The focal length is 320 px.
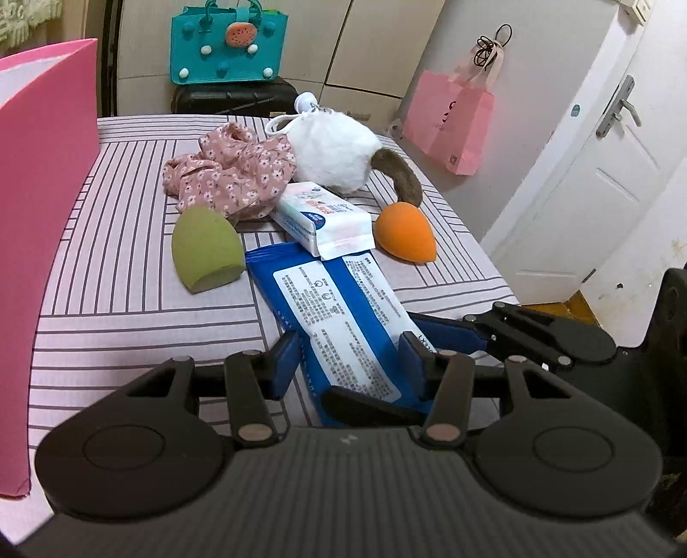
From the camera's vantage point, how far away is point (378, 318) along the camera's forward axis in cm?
16.9

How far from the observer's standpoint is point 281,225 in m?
0.209

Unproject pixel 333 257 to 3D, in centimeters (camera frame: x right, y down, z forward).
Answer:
(-0.7, -0.4, 19.0)

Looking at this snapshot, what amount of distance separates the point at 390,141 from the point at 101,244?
1.219 feet

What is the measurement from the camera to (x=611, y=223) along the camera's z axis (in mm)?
973

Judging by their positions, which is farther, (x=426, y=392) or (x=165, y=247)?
(x=165, y=247)

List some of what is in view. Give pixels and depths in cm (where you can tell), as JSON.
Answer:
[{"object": "orange sponge", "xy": [406, 231], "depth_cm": 22.5}, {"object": "small white tissue pack", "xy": [322, 221], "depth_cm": 18.1}, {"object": "tall pink box", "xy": [43, 214]}, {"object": "striped pink bed", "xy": [128, 300], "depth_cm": 14.8}, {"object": "blue wipes pack", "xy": [338, 309], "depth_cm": 16.7}, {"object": "white fluffy toy", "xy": [335, 150], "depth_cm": 22.9}]

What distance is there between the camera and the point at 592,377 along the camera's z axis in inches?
4.59

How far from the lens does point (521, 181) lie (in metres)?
0.734

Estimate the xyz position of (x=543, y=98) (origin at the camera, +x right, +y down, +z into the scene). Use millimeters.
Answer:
(504, -424, 623)

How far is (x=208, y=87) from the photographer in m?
0.682

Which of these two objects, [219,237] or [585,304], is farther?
[585,304]

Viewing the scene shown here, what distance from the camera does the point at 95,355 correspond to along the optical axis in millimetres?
120

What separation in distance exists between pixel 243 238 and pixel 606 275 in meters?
1.704

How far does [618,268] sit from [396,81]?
4.447ft

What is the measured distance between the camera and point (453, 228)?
12.01 inches

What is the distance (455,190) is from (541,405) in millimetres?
986

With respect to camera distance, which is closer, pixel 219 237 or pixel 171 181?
pixel 219 237
